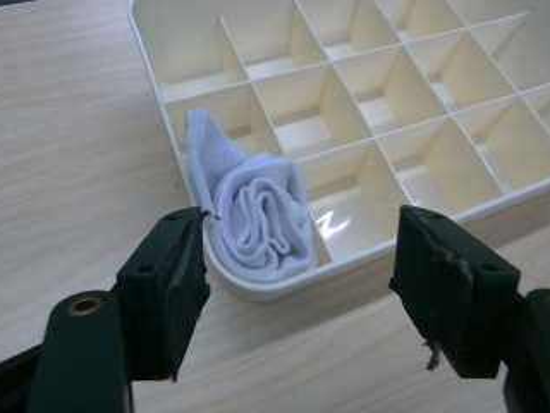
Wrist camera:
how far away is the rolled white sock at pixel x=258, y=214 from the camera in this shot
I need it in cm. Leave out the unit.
18.4

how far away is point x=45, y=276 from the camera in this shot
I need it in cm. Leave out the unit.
22.6

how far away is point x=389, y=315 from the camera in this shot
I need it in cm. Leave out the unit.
23.8

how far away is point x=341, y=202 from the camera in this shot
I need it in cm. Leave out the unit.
26.5

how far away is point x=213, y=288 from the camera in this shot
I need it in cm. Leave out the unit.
23.3

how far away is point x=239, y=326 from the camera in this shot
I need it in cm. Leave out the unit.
22.6

